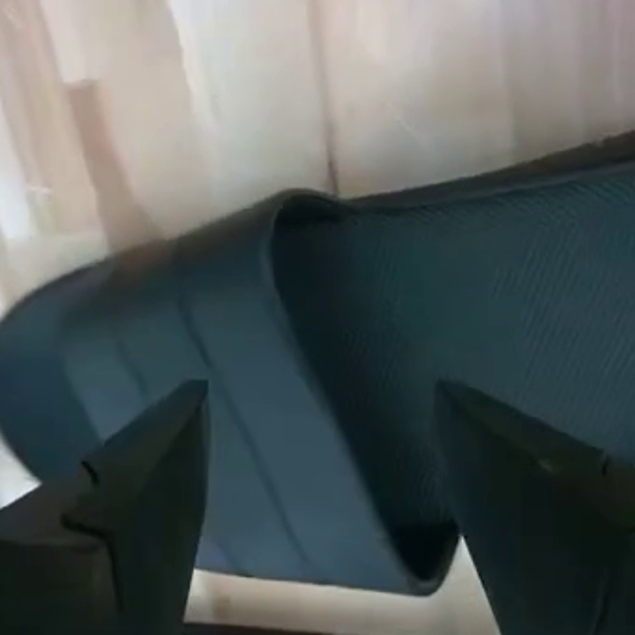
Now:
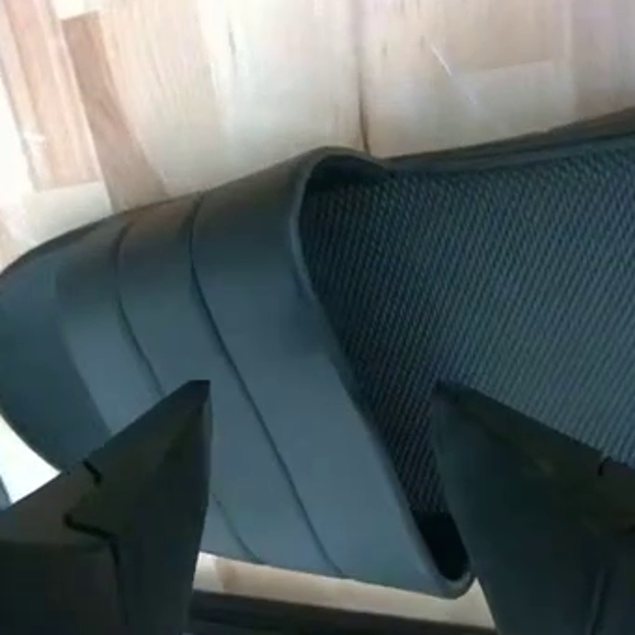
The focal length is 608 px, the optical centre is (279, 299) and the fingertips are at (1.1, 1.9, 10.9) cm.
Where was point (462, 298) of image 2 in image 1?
[422, 320]
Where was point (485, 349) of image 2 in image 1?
[450, 364]
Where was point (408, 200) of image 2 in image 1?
[368, 234]
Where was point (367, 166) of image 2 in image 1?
[330, 205]
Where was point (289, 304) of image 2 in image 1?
[267, 326]
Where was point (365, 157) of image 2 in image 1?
[329, 197]
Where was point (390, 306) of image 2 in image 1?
[356, 328]
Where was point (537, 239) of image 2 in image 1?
[483, 264]
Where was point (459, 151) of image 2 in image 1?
[411, 191]
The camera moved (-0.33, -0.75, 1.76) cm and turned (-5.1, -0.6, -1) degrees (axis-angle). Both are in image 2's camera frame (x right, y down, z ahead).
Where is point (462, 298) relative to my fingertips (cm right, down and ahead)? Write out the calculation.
In image 1: (422, 320)
Lens distortion: small
Without the rotation = (422, 320) rotated by (5.1, 0.6, 1) degrees = (429, 268)
Disparity in x = 429 - 462 = -33 px
Pixels from centre = 429 - 279 = 150 px
Depth = (focal length * move right - pixels from centre * move ahead) / disparity = (608 * (-0.33) - 150 * 1.76) / (-33) = (-200.64 - 264) / (-33) = -464.64 / (-33) = 14.1 cm
Right of the camera = (x - centre x) * depth / focal length = (462 - 279) * 14.1 / 608 = 4.2 cm
Down from the camera = (y - centre y) * depth / focal length = (298 - 299) * 14.1 / 608 = 0.0 cm
From the fingertips = (right, down, depth) - fingertips = (4.2, 0.0, 14.1) - (1.1, 1.9, 10.9) = (3.1, -1.9, 3.2) cm
Between the fingers? no
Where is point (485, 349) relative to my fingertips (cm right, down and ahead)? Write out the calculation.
In image 1: (450, 364)
Lens distortion: small
Without the rotation = (450, 364) rotated by (5.1, 0.6, 1) degrees = (455, 313)
Disparity in y = 313 - 349 = -36 px
Pixels from centre = 313 - 299 = 14 px
Depth = (focal length * move down - pixels from centre * move ahead) / disparity = (608 * (-0.75) - 14 * 1.76) / (-36) = (-456 - 24.64) / (-36) = -480.64 / (-36) = 13.4 cm
Right of the camera = (x - centre x) * depth / focal length = (485 - 279) * 13.4 / 608 = 4.5 cm
Down from the camera = (y - centre y) * depth / focal length = (349 - 299) * 13.4 / 608 = 1.1 cm
From the fingertips = (right, down, depth) - fingertips = (4.5, 1.1, 13.4) - (1.1, 1.9, 10.9) = (3.4, -0.8, 2.5) cm
Between the fingers? no
